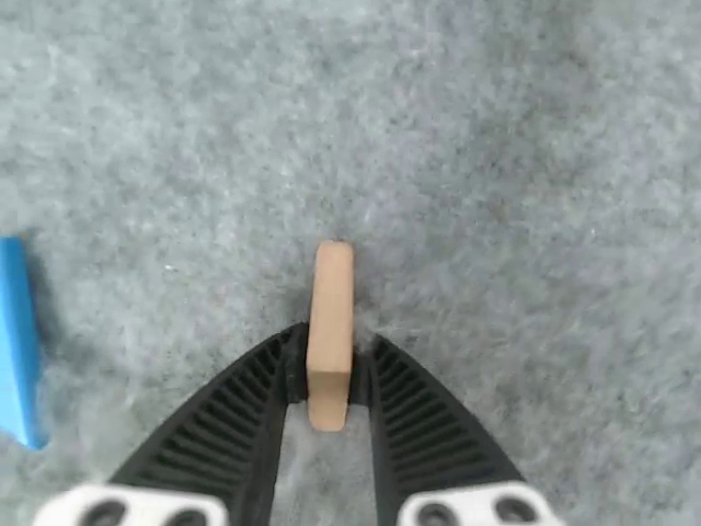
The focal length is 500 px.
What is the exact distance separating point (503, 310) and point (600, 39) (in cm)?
7.3

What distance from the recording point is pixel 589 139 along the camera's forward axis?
0.421ft

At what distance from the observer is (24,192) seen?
4.53 inches

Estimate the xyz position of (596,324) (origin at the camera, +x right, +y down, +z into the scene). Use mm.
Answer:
(67, 18, 134)

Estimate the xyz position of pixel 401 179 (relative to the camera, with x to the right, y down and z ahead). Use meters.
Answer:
(0.014, -0.020, 0.124)

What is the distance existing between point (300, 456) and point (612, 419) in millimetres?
86

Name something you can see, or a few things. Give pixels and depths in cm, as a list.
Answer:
- blue triangle (16, 340): 11.1 cm

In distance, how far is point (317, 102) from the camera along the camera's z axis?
12.0 centimetres

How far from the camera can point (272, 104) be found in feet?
0.391

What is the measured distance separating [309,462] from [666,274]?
0.107 m

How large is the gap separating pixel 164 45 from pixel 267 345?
0.073 meters

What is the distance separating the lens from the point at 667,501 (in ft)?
0.465

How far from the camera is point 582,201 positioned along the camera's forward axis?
13.0cm

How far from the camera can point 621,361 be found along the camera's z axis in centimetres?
13.6

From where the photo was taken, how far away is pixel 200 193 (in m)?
0.119
